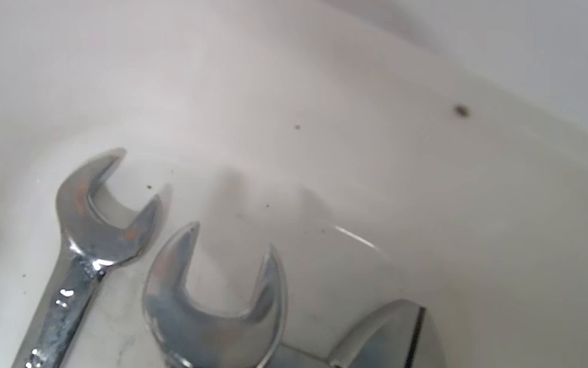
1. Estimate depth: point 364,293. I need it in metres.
~0.129 metres
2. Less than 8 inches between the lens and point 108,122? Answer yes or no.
yes
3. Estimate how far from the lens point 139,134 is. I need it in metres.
~0.114 metres
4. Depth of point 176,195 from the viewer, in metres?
~0.115 metres
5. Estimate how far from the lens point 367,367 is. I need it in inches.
~4.7 inches
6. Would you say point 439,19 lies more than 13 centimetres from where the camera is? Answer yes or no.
yes
